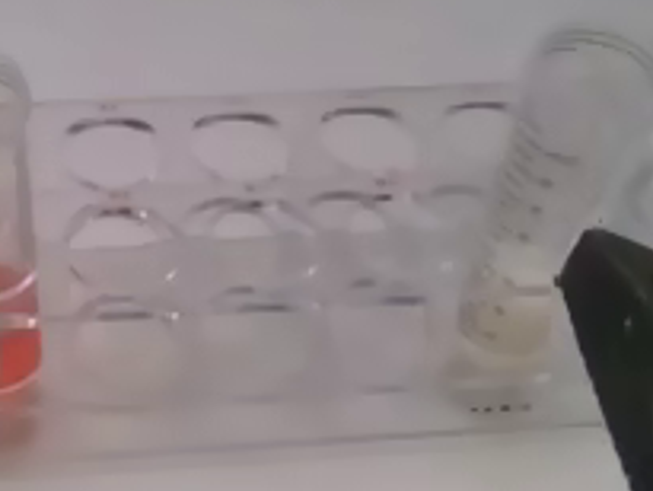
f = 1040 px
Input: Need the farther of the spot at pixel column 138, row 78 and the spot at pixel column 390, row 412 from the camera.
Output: The spot at pixel column 138, row 78
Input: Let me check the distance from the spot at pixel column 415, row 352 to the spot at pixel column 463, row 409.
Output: Roughly 2.2 cm
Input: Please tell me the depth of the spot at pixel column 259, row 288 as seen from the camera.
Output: Roughly 31.1 cm
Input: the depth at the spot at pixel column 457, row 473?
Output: Roughly 31.0 cm
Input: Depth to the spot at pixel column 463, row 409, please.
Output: Roughly 32.3 cm
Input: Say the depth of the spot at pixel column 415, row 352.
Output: Roughly 32.2 cm
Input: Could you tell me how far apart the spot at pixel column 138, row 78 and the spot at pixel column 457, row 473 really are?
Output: Roughly 19.7 cm
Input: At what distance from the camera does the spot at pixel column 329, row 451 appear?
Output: Roughly 30.6 cm
